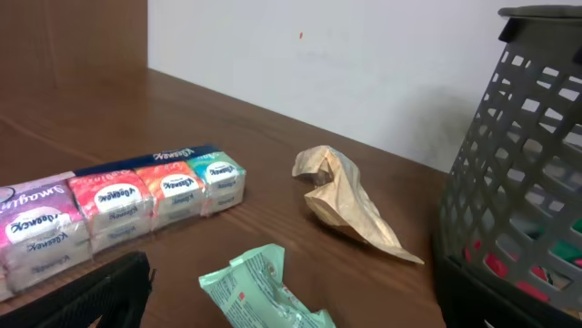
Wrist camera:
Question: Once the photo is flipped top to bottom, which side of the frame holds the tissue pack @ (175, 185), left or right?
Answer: left

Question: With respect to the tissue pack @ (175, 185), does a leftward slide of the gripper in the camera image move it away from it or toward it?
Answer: toward it

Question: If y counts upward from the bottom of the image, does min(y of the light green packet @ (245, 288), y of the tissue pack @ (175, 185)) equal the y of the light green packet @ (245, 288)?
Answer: yes

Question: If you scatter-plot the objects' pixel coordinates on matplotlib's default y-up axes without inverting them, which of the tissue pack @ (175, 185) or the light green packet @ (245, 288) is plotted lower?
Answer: the tissue pack

